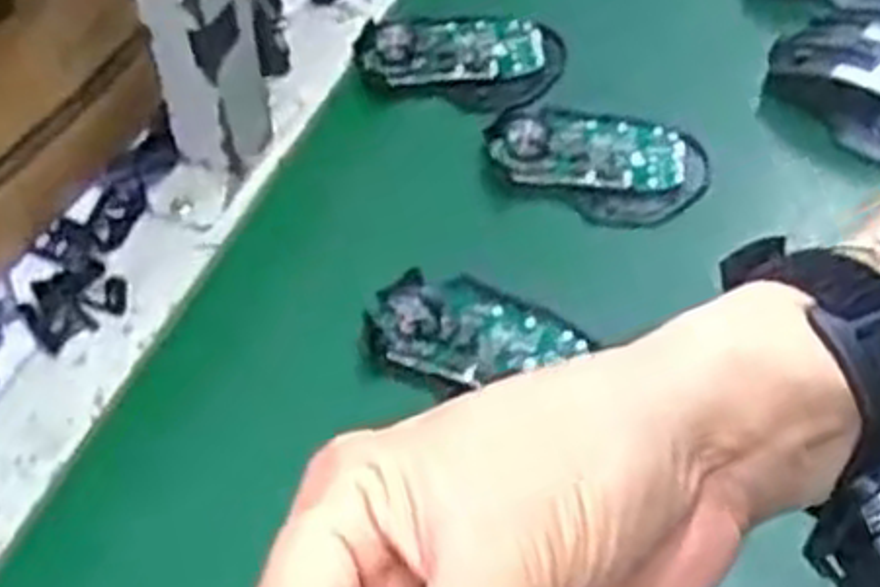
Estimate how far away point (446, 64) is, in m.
0.75
